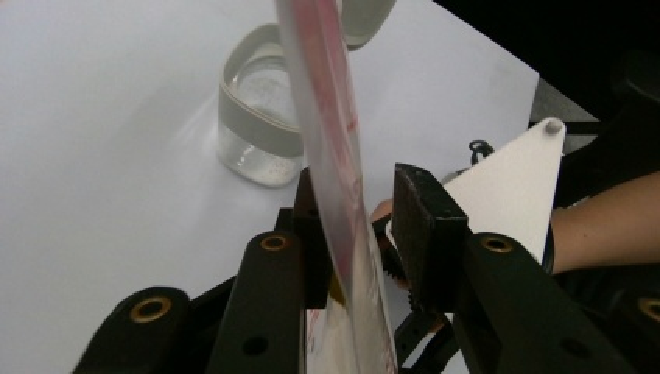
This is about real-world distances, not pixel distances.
> need distance the spot at pixel <573, 187> to the spot at pixel <214, 21>
Round it.
0.60 m or so.
> camera to the spot at pixel <573, 187> distance pls
Round it.
0.57 m.
> Between the spot at pixel <214, 21> and the spot at pixel <84, 95>, what's closest to the camera?
The spot at pixel <84, 95>, I think.
> What is the distance between the camera and the spot at pixel <265, 206>? Round it.
0.29 m from the camera.
> Is the spot at pixel <293, 148> farther from the camera than the spot at pixel <24, 125>, or is it the other way around?
The spot at pixel <24, 125> sits farther back.
> Estimate, in the real 3D scene, the distance from the spot at pixel <293, 148> to the spot at pixel <265, 206>. Round it.
Somewhere around 0.08 m.
> Camera-to-spot at pixel <91, 321> range? Round it.
It's roughly 0.22 m from the lens.
> Measure the spot at pixel <84, 95> to the spot at pixel <24, 125>, straight line. Round it.
Best guess: 0.05 m.
